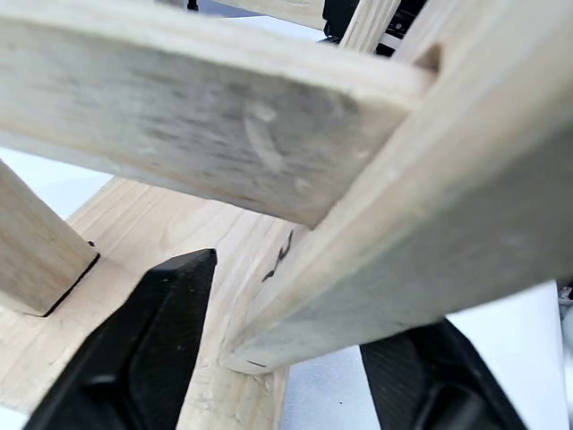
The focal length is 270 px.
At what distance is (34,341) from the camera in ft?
0.360

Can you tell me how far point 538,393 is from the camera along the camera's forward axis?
0.543 ft

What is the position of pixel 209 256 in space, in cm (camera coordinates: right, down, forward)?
(-2.5, 0.7, 8.8)

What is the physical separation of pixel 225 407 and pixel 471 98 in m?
0.117

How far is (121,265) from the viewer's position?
13.6cm

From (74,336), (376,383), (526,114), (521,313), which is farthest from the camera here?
(521,313)

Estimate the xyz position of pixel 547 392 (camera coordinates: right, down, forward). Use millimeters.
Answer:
(164, 99, 167)

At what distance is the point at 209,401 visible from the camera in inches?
4.09

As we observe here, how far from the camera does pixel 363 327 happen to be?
0.058 meters

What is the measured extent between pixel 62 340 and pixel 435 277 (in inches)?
5.45

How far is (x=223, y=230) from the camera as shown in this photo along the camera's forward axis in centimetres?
16.6

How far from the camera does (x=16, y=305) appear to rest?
0.116m

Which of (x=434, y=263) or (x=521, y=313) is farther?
(x=521, y=313)

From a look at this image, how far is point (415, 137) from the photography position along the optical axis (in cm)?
3.6

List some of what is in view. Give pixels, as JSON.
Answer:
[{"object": "crossbar", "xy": [196, 99]}]

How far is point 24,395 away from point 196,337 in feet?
0.263

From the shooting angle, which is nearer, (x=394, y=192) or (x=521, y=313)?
(x=394, y=192)

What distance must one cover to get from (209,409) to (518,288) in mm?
105
